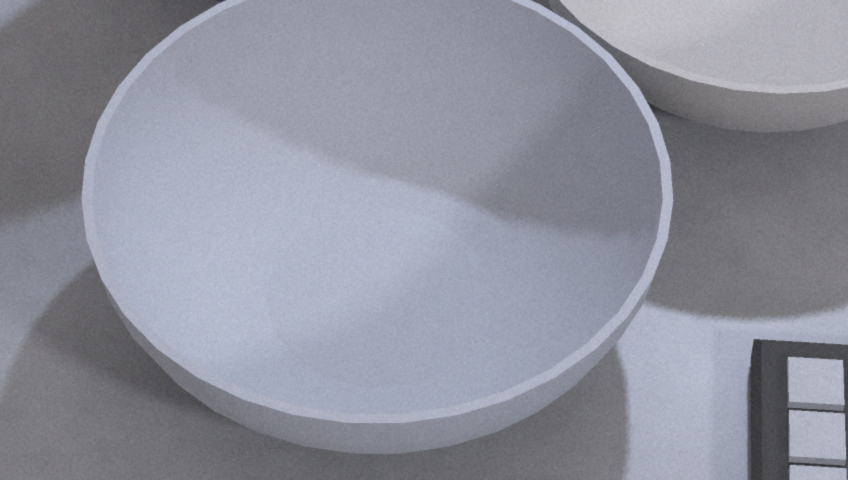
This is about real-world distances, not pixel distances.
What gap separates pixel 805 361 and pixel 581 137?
0.322 feet

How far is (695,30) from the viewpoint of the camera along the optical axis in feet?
2.926

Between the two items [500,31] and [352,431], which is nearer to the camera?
[352,431]

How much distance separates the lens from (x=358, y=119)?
0.851m

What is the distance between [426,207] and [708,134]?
0.097 metres

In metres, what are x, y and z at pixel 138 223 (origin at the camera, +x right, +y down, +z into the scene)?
(-0.085, -0.005, 0.807)

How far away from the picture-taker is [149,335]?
74.5 centimetres

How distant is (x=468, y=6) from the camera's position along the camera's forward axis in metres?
0.833

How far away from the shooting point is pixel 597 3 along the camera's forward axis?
34.93 inches

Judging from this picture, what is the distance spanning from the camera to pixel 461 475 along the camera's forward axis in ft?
2.583

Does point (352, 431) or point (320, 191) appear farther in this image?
point (320, 191)

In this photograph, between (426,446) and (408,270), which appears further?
(408,270)

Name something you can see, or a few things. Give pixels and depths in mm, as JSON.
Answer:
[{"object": "bowl", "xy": [377, 214], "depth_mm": 843}]

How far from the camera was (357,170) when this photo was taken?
0.850 meters

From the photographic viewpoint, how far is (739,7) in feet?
2.948

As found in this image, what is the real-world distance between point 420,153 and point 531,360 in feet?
0.285

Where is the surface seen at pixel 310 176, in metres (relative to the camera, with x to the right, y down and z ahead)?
(-0.035, -0.020, 0.847)

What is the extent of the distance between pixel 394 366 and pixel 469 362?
0.022m
